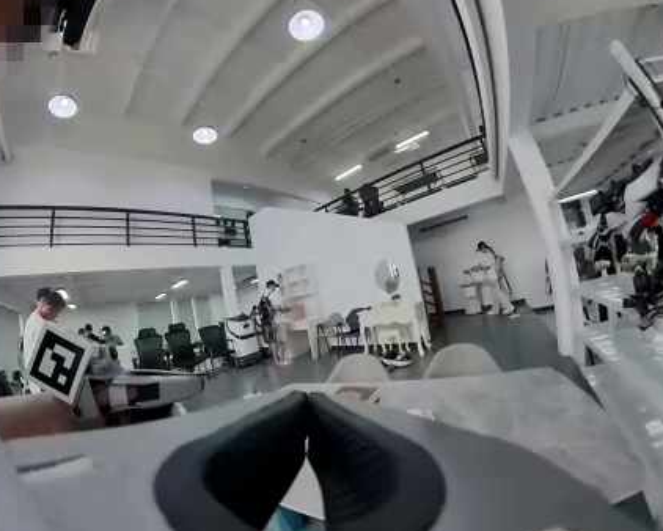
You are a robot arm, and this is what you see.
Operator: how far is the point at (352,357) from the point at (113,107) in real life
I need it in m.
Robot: 6.99
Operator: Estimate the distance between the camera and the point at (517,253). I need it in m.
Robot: 4.71
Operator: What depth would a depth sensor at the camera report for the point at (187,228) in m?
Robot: 5.04
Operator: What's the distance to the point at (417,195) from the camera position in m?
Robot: 5.59
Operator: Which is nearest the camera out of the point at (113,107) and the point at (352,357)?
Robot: point at (352,357)
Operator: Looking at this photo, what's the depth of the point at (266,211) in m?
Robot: 5.88
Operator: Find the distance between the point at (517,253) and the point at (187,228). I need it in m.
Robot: 7.73
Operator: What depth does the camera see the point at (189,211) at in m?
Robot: 5.16
